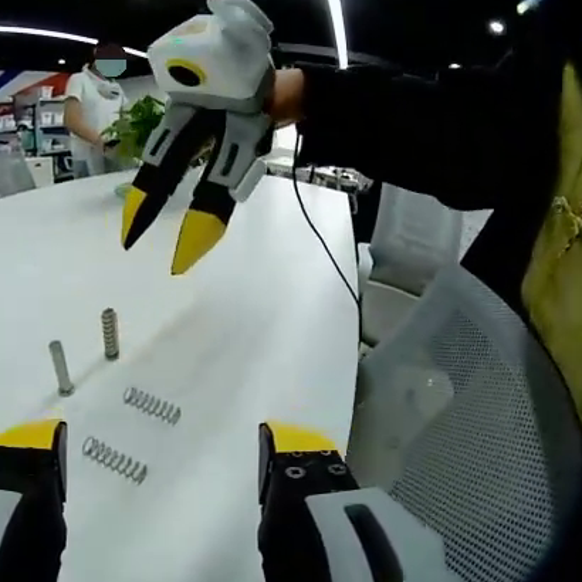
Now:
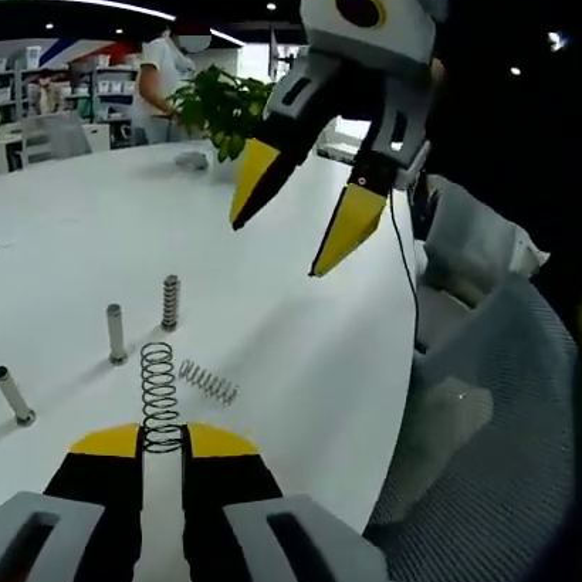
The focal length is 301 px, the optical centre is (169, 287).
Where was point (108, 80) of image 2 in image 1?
[51, 111]
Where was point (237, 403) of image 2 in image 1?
[181, 422]
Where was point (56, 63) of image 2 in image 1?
[0, 95]
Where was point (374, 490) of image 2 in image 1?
hidden
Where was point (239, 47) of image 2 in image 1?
hidden
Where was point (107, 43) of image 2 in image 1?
[50, 74]
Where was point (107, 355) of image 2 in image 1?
[55, 388]
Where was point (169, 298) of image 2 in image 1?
[108, 331]
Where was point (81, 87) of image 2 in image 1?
[25, 119]
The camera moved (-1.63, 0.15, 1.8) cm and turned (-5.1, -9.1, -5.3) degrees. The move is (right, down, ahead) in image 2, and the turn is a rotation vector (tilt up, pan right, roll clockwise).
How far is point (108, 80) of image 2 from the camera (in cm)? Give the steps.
In image 1: (51, 111)
Lens distortion: too large to triangulate
Estimated depth ≈ 440.3 cm
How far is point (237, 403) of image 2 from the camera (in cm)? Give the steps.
In image 1: (181, 422)
Lens distortion: too large to triangulate
Estimated depth ≈ 22.8 cm
